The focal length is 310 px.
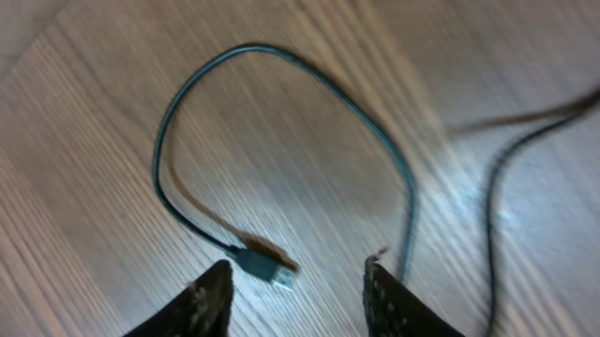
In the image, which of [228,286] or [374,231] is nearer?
[228,286]

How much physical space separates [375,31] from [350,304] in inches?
6.49

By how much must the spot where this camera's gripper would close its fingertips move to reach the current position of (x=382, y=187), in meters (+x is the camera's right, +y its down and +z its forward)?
(0.048, -0.023, 0.081)

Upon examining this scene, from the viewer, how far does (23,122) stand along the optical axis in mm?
236

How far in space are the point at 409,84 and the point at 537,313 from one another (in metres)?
0.147

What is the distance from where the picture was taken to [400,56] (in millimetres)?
161

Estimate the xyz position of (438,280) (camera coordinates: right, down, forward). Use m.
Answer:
(0.081, 0.065, 0.179)

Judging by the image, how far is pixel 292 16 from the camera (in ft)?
0.560

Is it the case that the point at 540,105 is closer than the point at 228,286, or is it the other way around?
the point at 228,286

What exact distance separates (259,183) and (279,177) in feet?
0.048

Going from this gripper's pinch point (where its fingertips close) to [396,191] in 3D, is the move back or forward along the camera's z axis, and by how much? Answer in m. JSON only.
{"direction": "forward", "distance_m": 0.080}

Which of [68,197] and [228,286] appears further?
[68,197]

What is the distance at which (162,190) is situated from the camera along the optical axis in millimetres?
215

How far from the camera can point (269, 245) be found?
202 millimetres

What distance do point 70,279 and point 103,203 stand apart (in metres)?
0.085

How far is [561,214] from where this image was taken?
0.157 meters

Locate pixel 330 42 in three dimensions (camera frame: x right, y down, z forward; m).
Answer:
(0.016, -0.071, 0.168)

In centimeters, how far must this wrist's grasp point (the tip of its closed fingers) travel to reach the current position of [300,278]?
11.2

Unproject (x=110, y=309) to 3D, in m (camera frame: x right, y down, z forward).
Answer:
(-0.159, 0.117, 0.251)

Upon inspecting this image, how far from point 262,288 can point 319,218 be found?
6.7 centimetres

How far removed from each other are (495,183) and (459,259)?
0.048 m

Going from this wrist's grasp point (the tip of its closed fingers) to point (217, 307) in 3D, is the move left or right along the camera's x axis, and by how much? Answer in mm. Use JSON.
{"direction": "left", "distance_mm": 21}

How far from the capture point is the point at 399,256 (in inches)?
7.16

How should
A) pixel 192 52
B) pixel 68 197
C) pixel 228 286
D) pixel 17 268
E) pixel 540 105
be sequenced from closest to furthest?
pixel 228 286, pixel 540 105, pixel 192 52, pixel 68 197, pixel 17 268

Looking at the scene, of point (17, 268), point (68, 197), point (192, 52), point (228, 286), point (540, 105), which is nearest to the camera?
point (228, 286)

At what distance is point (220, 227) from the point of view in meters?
0.209

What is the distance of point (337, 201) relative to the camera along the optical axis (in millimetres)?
185
